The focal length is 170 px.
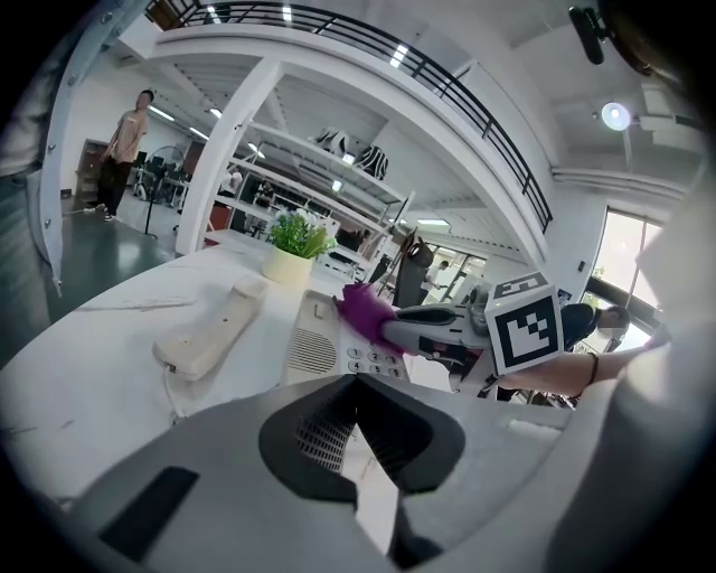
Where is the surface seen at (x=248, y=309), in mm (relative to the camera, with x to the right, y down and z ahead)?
(-150, 30, 215)

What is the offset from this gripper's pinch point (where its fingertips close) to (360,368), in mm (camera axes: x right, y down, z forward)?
(-2, 40, 74)

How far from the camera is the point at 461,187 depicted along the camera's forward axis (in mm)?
2288

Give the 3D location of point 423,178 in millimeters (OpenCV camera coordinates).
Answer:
(1252, -2020, 2665)

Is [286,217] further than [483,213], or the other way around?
[483,213]

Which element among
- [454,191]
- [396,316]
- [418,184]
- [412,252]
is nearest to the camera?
[396,316]

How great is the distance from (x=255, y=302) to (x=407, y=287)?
3.373 feet

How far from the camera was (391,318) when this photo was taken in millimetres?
218

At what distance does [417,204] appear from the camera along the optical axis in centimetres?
386.7

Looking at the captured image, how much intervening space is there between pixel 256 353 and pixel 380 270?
2.849m

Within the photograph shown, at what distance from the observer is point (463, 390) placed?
0.493 ft

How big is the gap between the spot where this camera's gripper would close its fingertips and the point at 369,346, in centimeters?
11.5

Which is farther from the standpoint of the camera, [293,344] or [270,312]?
[270,312]

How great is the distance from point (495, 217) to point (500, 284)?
11.596 feet

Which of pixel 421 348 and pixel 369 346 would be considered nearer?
pixel 421 348

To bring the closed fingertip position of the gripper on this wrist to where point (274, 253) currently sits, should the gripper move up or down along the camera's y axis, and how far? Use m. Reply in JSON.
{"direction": "up", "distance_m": 0.136}

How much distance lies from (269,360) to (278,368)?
1.6cm

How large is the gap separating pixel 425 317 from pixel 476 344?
0.289 ft

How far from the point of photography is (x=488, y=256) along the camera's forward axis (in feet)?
11.517

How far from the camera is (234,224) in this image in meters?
2.182

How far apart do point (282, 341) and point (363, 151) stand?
2.046m

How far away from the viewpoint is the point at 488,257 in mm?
3503

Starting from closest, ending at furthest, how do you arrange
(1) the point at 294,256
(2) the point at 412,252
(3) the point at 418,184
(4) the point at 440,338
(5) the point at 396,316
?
(4) the point at 440,338 < (5) the point at 396,316 < (1) the point at 294,256 < (2) the point at 412,252 < (3) the point at 418,184

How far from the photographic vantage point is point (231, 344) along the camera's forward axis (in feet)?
0.552

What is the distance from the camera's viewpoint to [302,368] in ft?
0.499

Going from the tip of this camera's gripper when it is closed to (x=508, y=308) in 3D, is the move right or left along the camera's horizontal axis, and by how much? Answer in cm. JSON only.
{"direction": "right", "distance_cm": 11.3}

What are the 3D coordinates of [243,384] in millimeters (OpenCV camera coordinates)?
(-116, 100, 142)
